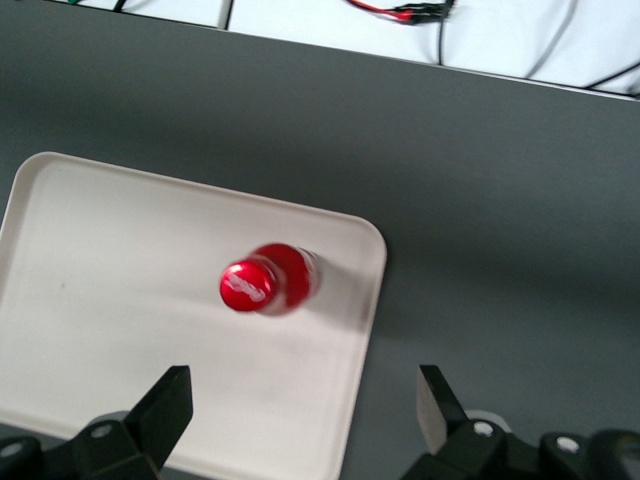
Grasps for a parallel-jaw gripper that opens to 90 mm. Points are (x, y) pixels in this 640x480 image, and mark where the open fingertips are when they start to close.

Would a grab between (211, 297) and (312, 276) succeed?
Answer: Yes

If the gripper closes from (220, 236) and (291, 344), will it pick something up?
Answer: Yes

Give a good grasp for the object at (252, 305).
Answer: [[260, 238], [284, 328]]

